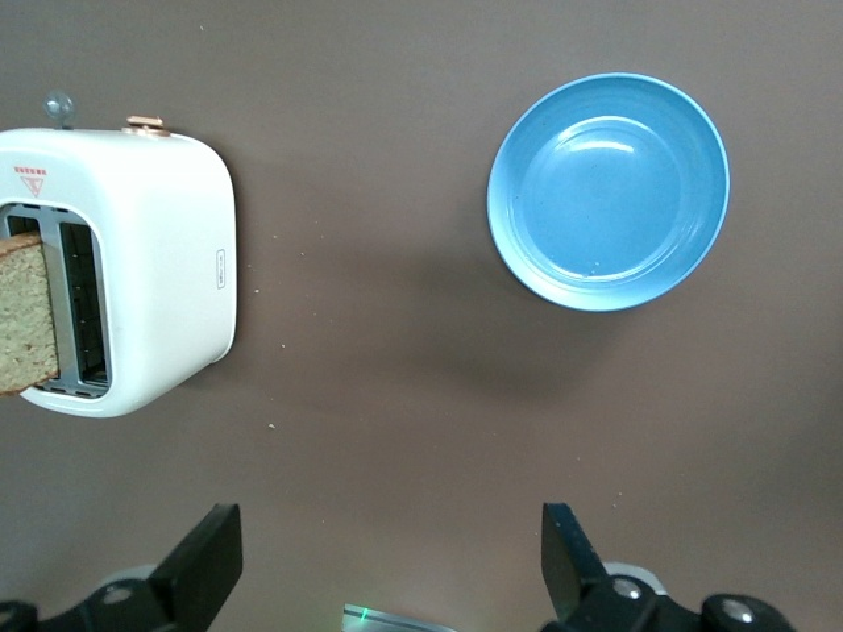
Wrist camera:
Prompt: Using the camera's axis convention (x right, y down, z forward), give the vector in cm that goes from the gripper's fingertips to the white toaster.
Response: (-20.1, -14.4, 19.8)

